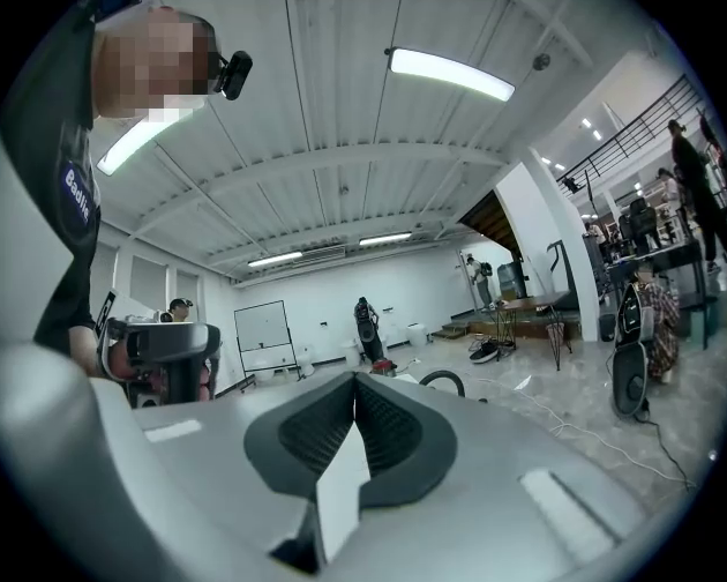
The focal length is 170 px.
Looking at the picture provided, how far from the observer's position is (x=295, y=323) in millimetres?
4614

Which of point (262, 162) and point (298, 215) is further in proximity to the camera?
point (298, 215)

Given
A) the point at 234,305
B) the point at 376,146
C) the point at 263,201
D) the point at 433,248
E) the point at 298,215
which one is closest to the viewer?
the point at 376,146

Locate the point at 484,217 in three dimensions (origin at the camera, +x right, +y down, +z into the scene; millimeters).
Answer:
(2885, -1735, 3499)

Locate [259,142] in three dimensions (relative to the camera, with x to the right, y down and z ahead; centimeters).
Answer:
(-105.2, -149.3, 126.6)

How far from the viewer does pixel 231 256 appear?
3.017m

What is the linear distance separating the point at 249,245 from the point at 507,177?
200.32 inches

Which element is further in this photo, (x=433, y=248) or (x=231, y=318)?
(x=433, y=248)

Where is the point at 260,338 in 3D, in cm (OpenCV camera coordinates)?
(-225.3, 105.8, 342.6)

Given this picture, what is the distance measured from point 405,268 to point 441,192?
7.956 ft

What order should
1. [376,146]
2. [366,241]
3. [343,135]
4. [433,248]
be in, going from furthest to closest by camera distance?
[433,248]
[366,241]
[376,146]
[343,135]

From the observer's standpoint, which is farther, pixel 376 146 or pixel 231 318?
pixel 231 318

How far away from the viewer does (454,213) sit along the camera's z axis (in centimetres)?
358.5

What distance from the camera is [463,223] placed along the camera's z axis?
3982 millimetres

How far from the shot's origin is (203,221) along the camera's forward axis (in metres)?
1.995

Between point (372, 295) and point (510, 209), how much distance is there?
375.7 cm

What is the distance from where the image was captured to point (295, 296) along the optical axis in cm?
467.8

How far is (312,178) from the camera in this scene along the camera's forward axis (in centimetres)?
201.5

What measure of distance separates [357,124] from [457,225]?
405.3cm

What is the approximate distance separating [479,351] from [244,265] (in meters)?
5.264

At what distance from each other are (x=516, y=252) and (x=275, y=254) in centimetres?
631.3

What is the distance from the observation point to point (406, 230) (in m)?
4.104

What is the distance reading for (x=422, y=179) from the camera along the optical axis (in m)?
2.497
